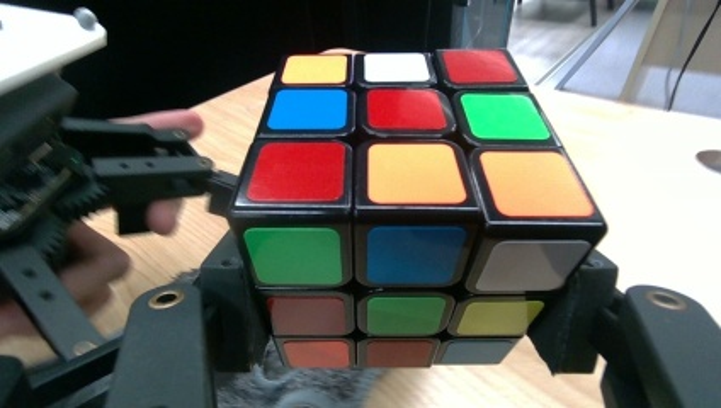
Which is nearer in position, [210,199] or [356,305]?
[356,305]

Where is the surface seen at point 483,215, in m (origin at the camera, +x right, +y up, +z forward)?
(0.020, -0.002, 0.061)

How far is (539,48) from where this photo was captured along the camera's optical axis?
236.5 cm

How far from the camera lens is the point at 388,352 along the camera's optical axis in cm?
9.1

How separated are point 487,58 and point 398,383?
0.171 meters

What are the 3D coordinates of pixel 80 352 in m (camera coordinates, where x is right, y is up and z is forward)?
(-0.082, -0.044, 0.108)

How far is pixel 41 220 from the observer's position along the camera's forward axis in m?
0.136

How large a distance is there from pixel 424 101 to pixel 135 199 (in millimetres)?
141

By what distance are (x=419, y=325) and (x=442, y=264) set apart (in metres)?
0.022

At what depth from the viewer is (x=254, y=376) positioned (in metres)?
0.202

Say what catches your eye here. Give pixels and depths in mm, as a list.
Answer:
- scrambled multicoloured puzzle cube (408,211): 60 mm

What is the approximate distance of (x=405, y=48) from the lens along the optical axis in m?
1.371

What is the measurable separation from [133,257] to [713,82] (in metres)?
1.708

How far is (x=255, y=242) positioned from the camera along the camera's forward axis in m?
0.063

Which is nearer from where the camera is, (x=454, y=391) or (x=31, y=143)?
(x=31, y=143)

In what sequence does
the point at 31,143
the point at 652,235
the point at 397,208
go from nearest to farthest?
1. the point at 397,208
2. the point at 31,143
3. the point at 652,235

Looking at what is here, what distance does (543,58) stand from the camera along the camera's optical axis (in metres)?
2.223

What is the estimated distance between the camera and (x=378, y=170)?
2.56 inches
